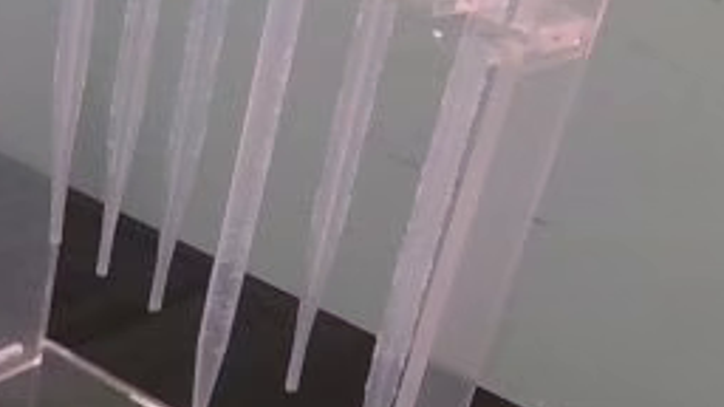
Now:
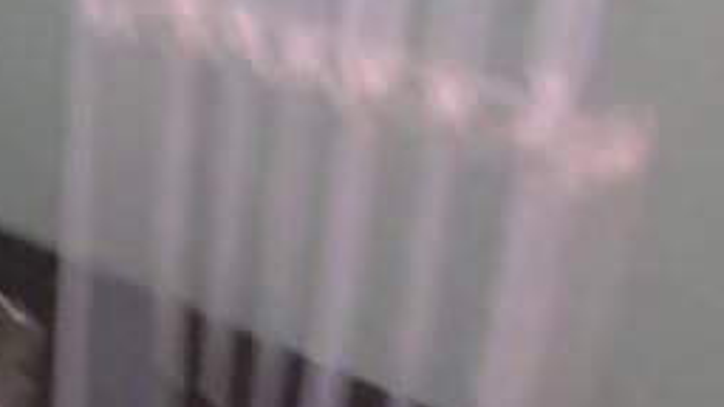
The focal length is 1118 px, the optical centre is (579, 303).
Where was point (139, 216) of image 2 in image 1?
[33, 62]
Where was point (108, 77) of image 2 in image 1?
out of view
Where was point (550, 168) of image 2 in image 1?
[496, 43]
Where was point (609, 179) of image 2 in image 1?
[557, 62]
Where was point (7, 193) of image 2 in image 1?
out of view
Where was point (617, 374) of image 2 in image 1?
[512, 295]
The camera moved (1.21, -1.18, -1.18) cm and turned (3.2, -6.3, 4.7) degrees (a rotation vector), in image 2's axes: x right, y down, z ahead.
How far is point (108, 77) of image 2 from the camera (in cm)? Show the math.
Same point in image 1: out of view, so can't triangulate
Depth ~ 31.2 cm
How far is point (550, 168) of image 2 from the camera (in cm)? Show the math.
Same point in image 1: (496, 43)
Lens distortion: small
Corrected for the turn = (496, 43) rotated by (-3.2, 6.3, -4.7) degrees = (601, 111)
Parallax in y = 111 - 168 = -57 px
Pixels from centre = 111 - 303 = -192 px
Depth = (focal length * move down - pixels from centre * move ahead) / parallax = (1118 * (-1.18) - (-192) * (-1.18)) / (-57) = (-1319.24 - 226.56) / (-57) = -1545.8 / (-57) = 27.1 cm
